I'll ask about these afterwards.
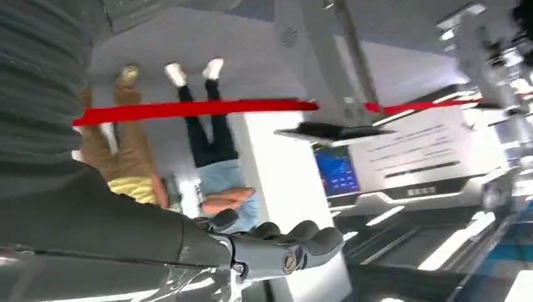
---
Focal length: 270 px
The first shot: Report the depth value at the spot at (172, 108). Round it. 87 cm
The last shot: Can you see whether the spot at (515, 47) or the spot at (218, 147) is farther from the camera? the spot at (218, 147)
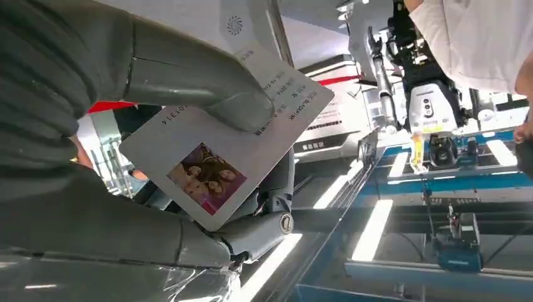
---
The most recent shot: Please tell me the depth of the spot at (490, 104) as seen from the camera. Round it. 174 cm
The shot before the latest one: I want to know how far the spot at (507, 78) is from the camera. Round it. 150 cm
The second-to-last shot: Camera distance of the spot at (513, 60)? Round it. 149 cm
